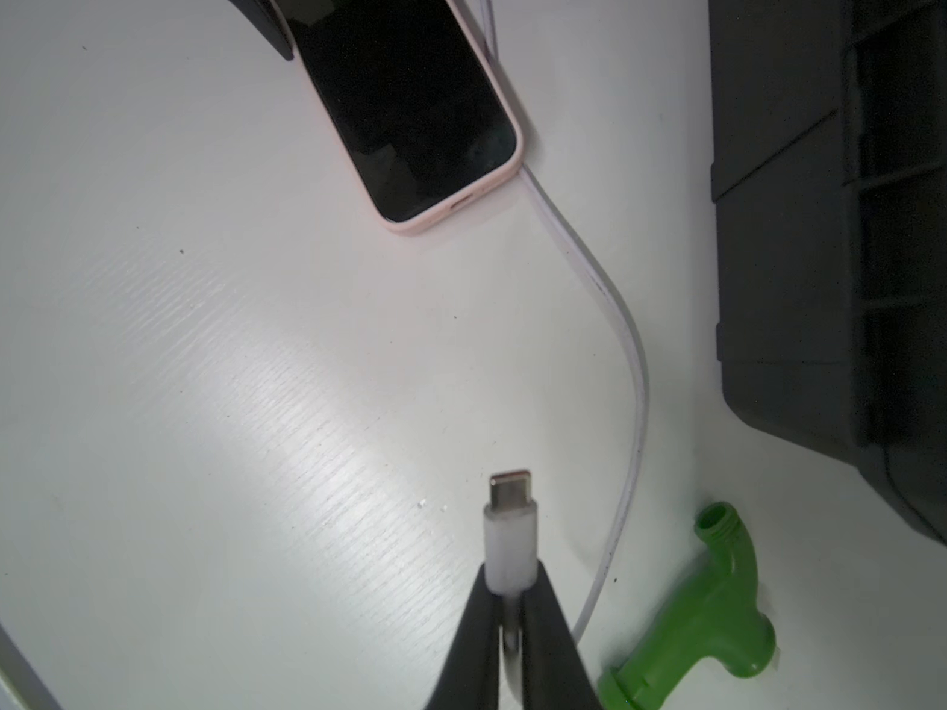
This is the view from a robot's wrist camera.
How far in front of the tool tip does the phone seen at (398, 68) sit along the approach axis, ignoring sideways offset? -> To be level with the phone seen at (398, 68), the gripper must still advance 6.1 in.
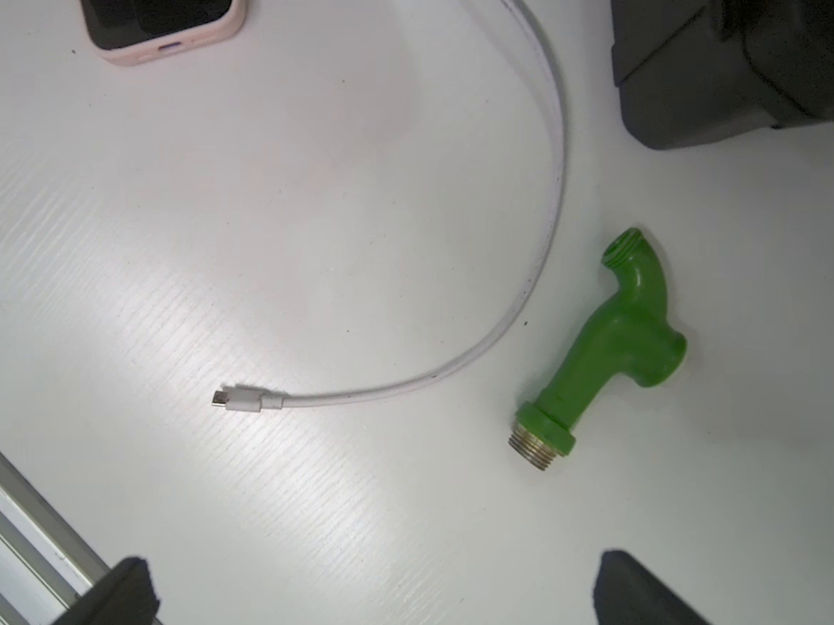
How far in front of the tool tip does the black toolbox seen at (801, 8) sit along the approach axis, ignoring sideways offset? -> To be level with the black toolbox seen at (801, 8), the gripper must still advance 2.6 in.
